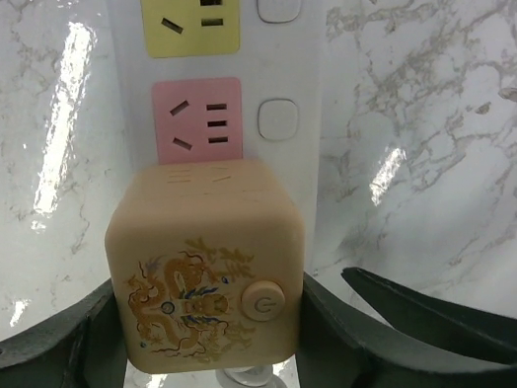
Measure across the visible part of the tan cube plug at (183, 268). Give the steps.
Physical size: about 5.5 cm
Opposite edges: (110, 273), (303, 261)
Apparent size = sqrt((303 - 110)^2 + (273 - 261)^2) = 193 px
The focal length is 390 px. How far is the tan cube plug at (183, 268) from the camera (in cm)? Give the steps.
Distance from the camera = focal length * physical size / apparent size = 390 * 5.5 / 193 = 11.1 cm
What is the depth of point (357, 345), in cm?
8.0
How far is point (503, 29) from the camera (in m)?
0.189
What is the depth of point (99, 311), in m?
0.103
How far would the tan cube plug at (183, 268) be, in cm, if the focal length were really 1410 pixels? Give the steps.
Distance from the camera = focal length * physical size / apparent size = 1410 * 5.5 / 193 = 40.2 cm
